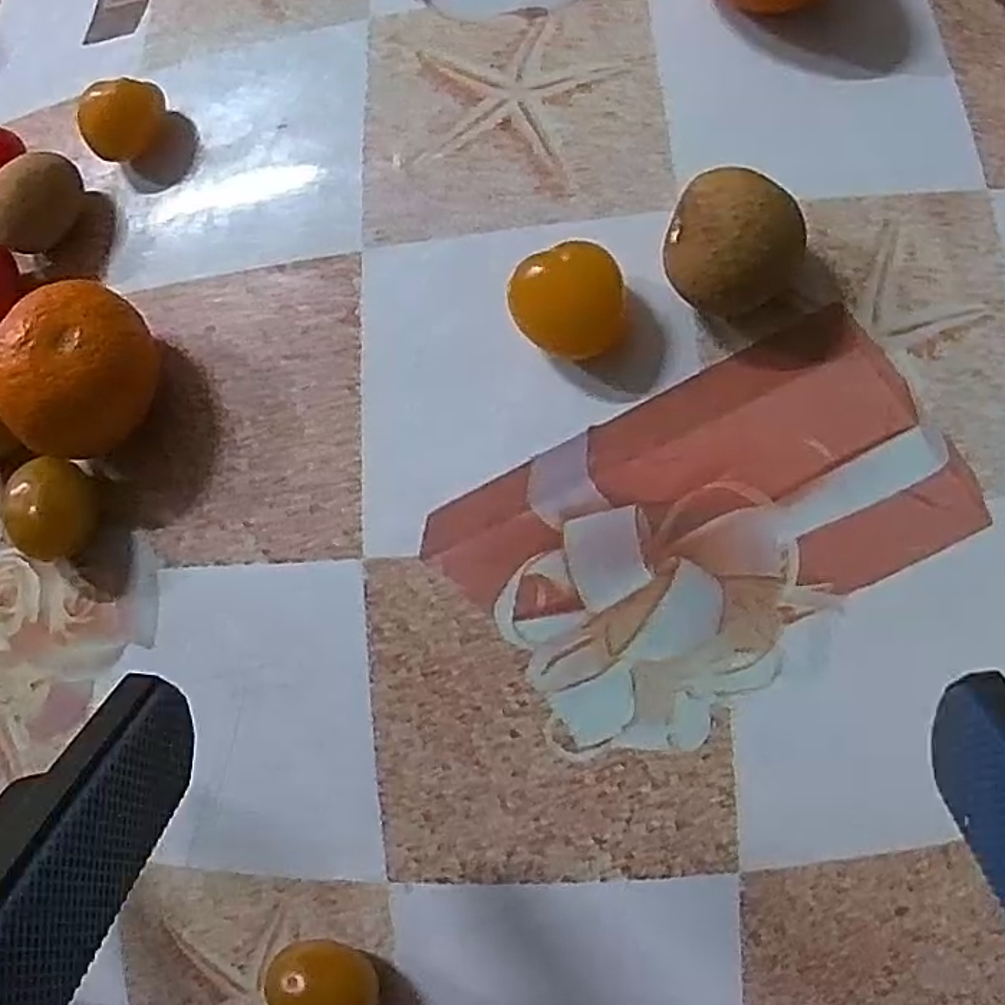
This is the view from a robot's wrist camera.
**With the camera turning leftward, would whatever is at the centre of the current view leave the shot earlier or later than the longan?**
later

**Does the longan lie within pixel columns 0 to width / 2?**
no

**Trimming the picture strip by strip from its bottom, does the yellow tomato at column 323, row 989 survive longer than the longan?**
no

